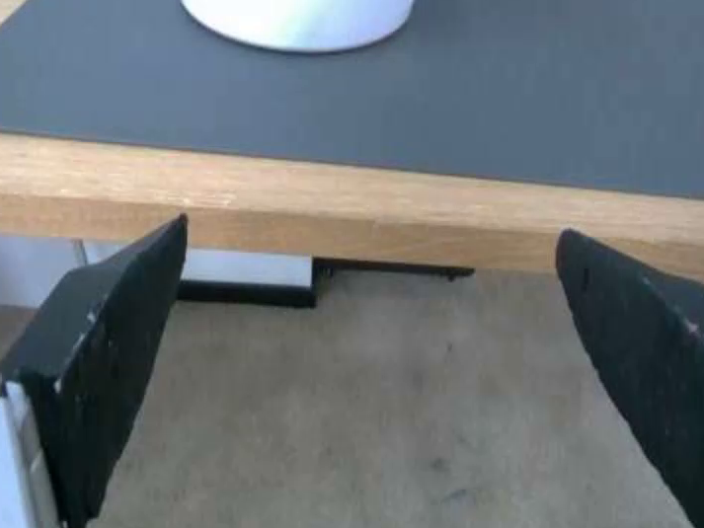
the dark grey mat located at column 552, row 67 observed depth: 0.362 m.
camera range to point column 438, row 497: 1.016 m.
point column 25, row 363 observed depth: 0.078 m.
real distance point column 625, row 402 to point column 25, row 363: 0.115 m.
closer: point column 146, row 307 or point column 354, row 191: Point column 146, row 307.
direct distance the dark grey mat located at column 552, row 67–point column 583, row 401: 0.993 m.
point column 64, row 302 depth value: 0.089 m.
